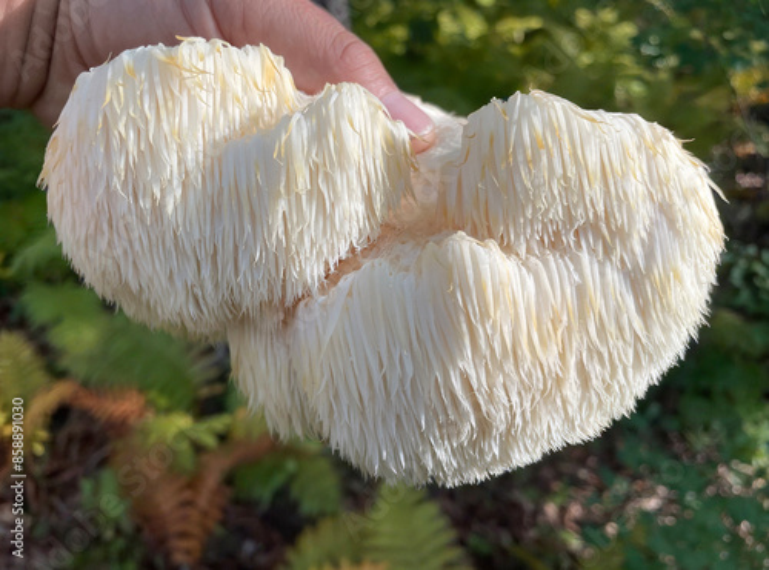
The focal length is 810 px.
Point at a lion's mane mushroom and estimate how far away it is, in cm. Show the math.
Pixel: (432, 266)
Endpoints: (49, 183), (700, 321)
Span in the image = sqrt((700 - 49)^2 + (321 - 183)^2) = 665 px
Actual span ≈ 18.0 cm
Distance = focal length * actual span / span in the image = 810 * 18.0 / 665 = 21.9 cm
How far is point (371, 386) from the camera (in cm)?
22.4
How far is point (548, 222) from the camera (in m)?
0.216
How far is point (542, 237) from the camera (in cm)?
22.0
